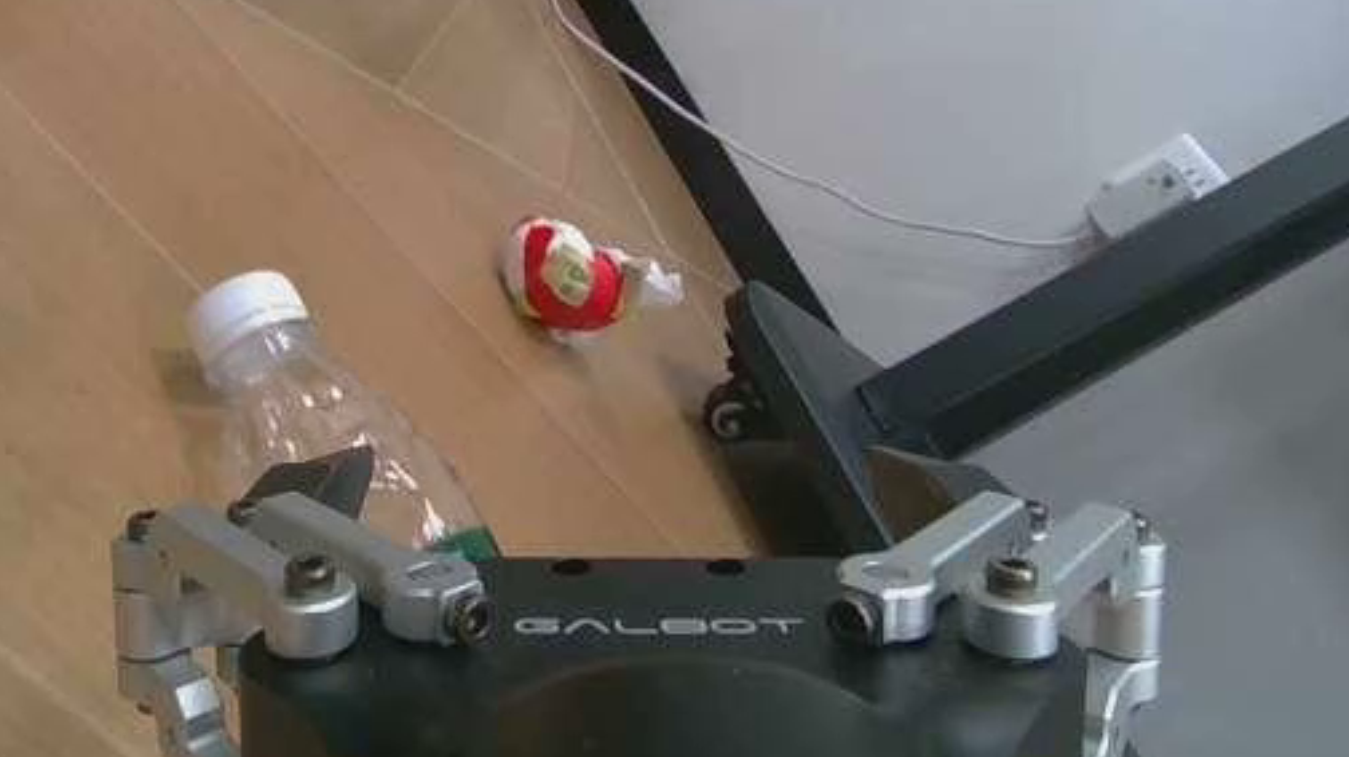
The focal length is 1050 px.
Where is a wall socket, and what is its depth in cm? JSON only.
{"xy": [1176, 177], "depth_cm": 92.0}
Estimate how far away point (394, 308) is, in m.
0.433
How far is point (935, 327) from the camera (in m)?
1.017
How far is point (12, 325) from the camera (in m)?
0.257
